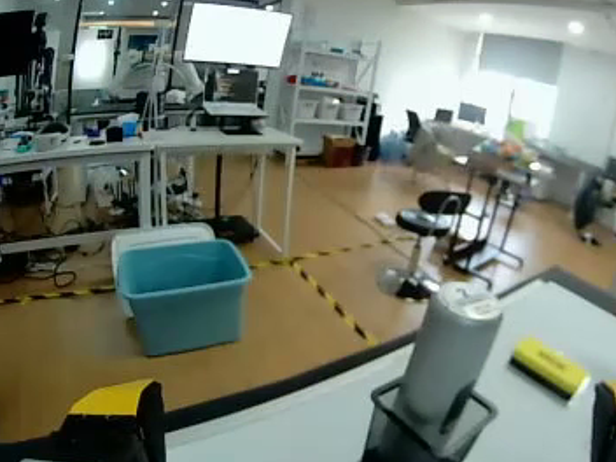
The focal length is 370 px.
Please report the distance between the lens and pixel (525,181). The camera is 188 cm from pixel (525,181).
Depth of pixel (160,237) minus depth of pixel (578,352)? 127 cm more distance.
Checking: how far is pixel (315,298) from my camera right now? 193 cm.
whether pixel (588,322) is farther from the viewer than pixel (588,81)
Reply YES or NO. NO
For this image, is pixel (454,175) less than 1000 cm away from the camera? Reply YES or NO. YES
